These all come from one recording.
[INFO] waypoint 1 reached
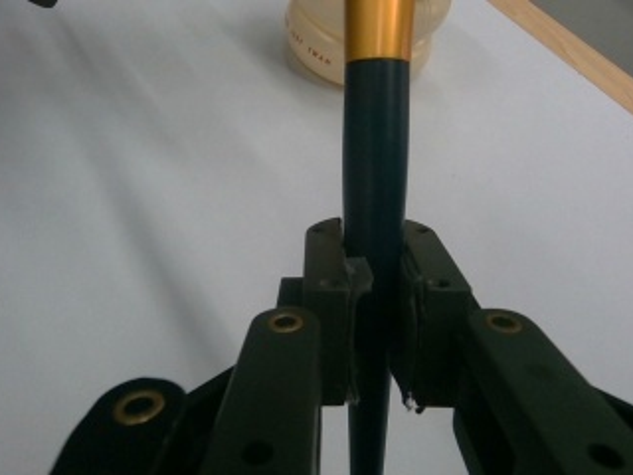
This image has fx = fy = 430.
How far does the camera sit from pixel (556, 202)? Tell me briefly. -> About 26.4 cm.
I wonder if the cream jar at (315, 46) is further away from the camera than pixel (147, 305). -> Yep
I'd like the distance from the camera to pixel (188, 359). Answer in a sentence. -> That's 17.8 cm.
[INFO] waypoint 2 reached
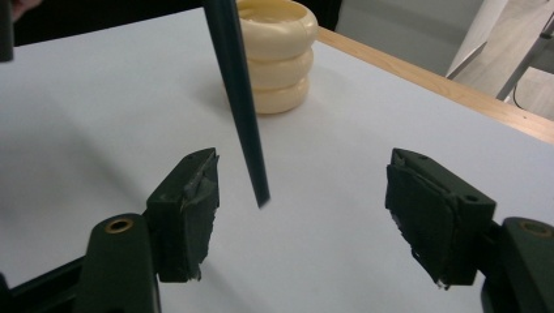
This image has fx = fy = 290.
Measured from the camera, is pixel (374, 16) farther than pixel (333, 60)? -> Yep
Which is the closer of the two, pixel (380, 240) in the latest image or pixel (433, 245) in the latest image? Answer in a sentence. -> Pixel (433, 245) in the latest image is nearer the lens.
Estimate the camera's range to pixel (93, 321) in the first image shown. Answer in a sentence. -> It's about 18.0 cm away.
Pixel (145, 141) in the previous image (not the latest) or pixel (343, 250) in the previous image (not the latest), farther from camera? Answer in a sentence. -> The more distant is pixel (145, 141) in the previous image (not the latest).
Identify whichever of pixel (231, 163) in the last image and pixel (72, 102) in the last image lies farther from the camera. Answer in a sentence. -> It's pixel (72, 102) in the last image.
